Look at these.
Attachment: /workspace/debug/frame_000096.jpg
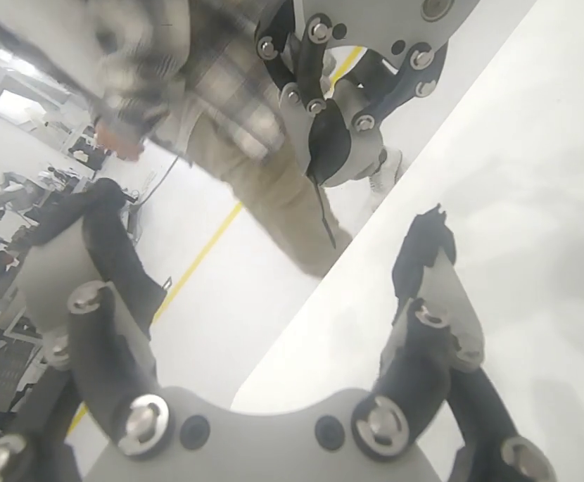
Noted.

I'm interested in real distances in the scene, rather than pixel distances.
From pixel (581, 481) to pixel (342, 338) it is 19.3 cm.
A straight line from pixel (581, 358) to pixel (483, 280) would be 7.8 cm long.
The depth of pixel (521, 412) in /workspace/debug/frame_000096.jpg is 24.6 cm.
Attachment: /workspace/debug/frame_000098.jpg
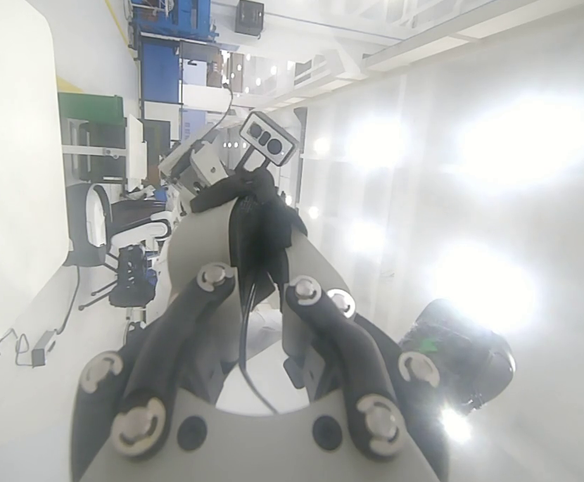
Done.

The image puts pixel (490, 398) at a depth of 65.9 cm.
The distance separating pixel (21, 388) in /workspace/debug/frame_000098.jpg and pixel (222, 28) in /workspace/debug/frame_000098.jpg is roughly 644.9 cm.
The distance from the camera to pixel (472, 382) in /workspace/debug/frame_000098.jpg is 63.4 cm.
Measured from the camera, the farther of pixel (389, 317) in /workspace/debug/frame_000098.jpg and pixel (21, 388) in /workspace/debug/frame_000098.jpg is pixel (389, 317) in /workspace/debug/frame_000098.jpg.
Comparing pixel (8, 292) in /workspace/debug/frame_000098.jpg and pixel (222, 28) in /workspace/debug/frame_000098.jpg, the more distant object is pixel (222, 28) in /workspace/debug/frame_000098.jpg.
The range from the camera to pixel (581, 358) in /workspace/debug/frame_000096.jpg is 23.7 cm.
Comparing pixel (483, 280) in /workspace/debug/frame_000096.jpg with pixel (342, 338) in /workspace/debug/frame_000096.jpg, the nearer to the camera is pixel (483, 280) in /workspace/debug/frame_000096.jpg.
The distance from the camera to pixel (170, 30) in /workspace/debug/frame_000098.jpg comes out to 583.5 cm.
